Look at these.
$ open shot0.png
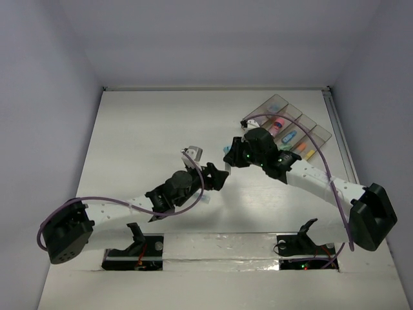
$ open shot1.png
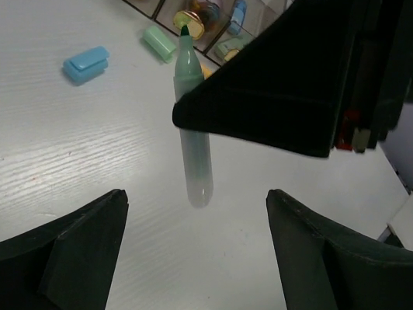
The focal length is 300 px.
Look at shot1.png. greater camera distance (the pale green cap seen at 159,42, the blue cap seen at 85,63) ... The pale green cap.
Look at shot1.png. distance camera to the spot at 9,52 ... 27 centimetres.
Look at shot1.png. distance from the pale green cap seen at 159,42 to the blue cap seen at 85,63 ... 10 centimetres.
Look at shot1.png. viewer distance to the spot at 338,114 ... 13 centimetres.
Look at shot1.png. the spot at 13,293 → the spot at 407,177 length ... 71 centimetres.
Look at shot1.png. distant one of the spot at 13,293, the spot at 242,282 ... The spot at 242,282.
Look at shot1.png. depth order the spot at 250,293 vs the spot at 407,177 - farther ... The spot at 407,177.
